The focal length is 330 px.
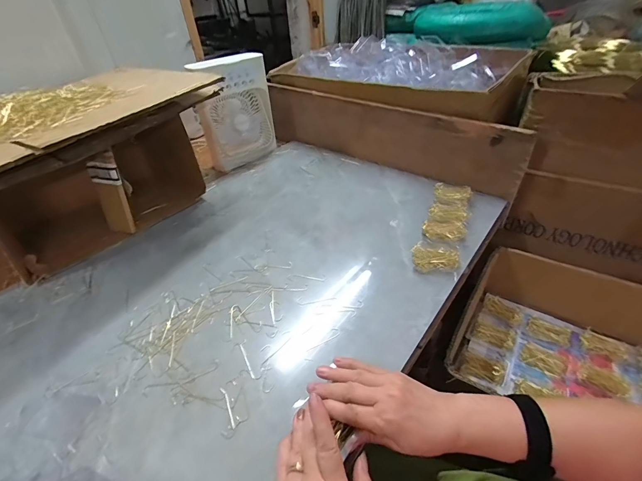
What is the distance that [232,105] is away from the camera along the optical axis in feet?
2.822

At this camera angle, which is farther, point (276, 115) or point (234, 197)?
point (276, 115)

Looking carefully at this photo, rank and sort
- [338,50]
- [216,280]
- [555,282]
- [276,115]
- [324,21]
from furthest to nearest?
[324,21] > [276,115] > [338,50] > [555,282] > [216,280]

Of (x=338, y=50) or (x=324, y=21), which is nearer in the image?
(x=338, y=50)

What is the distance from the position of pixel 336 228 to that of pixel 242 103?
19.00 inches

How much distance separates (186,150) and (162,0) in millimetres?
669

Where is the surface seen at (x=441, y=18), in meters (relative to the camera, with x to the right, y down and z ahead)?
(0.481, -0.885, 1.297)

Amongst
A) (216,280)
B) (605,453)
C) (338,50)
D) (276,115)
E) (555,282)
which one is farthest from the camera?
(276,115)

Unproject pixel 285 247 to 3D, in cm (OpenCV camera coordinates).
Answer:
(-6.5, 1.3, 59.6)

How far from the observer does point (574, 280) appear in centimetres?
63.3

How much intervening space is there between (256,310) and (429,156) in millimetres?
558

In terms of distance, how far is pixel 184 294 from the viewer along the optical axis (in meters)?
0.528

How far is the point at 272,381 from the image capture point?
1.308 ft

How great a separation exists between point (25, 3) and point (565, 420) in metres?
1.151

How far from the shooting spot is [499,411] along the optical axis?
13.04 inches

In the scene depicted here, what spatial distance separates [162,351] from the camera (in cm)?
44.1

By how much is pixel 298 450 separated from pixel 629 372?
0.638 meters

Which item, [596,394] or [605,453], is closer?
[605,453]

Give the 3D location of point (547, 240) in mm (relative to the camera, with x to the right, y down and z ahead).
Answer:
(500, 0, 718)

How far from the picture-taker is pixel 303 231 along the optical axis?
63.1 cm

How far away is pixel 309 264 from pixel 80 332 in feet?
1.171

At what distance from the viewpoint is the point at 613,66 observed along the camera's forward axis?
1.181 metres

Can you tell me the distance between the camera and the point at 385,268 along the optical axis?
0.540m
